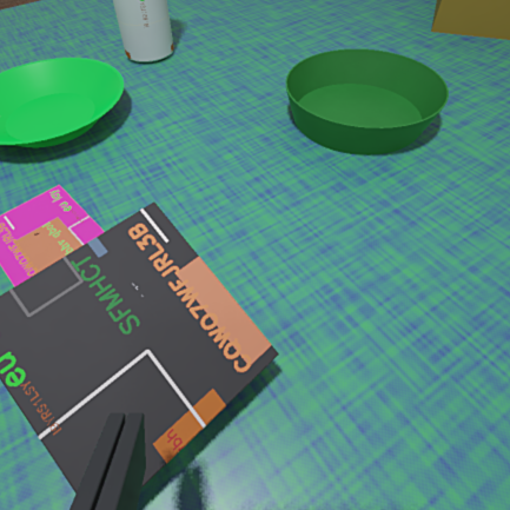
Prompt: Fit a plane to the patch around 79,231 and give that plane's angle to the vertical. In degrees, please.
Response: 90 deg

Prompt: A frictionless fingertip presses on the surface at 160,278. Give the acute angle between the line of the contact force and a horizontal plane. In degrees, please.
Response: 66 deg

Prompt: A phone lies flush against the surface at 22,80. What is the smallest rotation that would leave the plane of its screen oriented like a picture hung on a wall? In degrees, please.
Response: 52 deg

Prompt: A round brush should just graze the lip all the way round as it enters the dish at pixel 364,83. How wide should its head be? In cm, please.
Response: 12.1 cm

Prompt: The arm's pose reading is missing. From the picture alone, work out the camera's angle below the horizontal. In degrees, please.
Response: 52 deg

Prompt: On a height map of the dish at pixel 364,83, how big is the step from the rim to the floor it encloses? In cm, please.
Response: 2.8 cm

